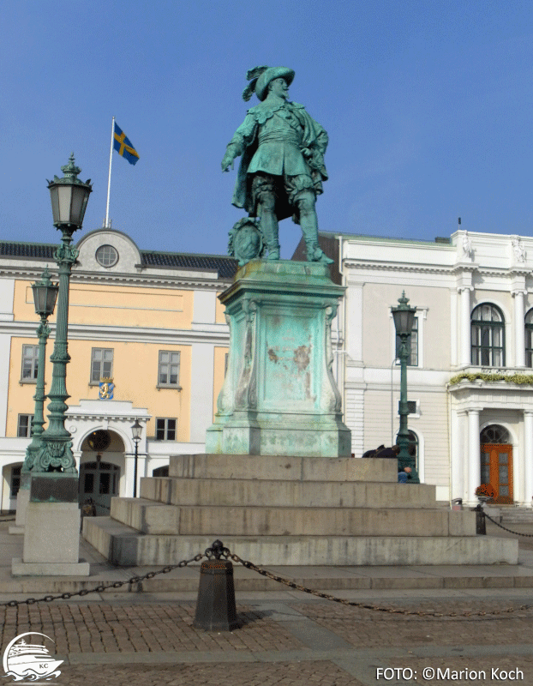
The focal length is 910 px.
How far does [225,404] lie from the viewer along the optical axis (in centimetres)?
1445

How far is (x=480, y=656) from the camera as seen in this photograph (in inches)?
290

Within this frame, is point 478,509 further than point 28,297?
No

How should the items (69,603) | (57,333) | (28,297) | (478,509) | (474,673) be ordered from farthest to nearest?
(28,297) > (478,509) > (57,333) > (69,603) > (474,673)

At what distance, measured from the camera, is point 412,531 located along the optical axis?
12531 mm

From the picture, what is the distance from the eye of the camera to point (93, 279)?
45875 mm

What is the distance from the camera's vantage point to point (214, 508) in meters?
11.9

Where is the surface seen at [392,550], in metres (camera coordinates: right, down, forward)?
(1.68, 2.74, 12.05)

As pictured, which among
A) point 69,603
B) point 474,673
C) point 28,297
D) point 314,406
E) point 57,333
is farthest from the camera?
point 28,297

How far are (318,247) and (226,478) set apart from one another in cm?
435

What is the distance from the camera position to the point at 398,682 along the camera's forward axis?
259 inches

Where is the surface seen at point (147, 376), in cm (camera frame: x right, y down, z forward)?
(-597, 170, 4569)

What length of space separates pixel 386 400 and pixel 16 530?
30.2 metres

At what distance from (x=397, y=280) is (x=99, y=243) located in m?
15.8

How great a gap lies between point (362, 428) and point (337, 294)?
3359 centimetres

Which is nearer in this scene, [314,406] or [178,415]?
[314,406]

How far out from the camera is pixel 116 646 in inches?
297

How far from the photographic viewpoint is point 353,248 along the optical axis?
4853 cm

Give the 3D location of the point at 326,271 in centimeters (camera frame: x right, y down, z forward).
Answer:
(96, -114, 1451)

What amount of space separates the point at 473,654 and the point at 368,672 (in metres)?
1.10

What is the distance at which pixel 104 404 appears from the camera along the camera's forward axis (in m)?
42.3

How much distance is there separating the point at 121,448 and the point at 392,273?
55.8ft
